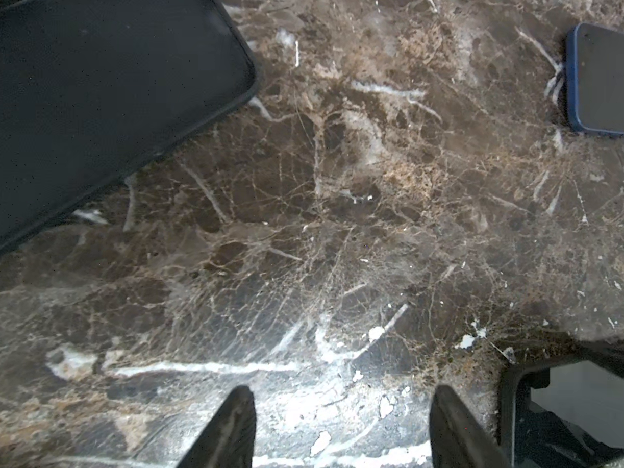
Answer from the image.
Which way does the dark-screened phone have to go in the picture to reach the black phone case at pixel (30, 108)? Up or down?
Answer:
up
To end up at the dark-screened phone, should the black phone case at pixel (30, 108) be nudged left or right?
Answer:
right
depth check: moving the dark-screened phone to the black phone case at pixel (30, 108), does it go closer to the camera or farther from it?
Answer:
closer
